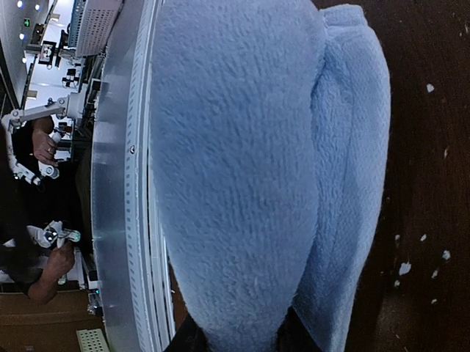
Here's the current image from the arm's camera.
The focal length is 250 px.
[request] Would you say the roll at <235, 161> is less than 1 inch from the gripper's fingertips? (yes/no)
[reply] no
